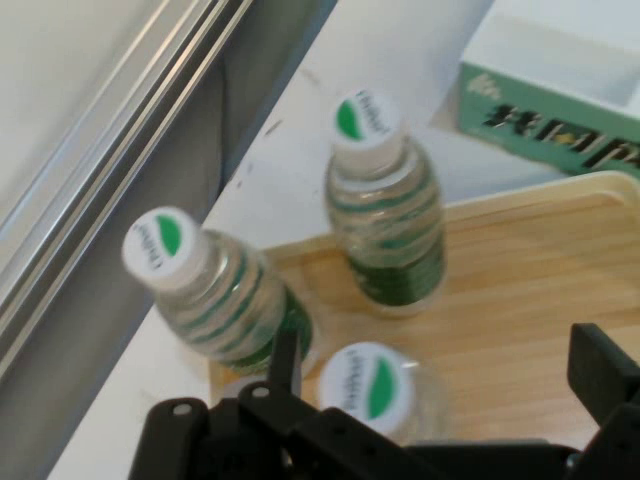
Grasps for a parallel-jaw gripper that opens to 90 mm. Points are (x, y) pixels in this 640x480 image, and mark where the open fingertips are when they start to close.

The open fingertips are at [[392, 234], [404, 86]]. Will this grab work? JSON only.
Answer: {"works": true}

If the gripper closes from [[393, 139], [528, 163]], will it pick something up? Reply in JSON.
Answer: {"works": false, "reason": "finger_hits_object"}

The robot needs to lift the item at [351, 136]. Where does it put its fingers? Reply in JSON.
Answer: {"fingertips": [[314, 190], [437, 148]]}

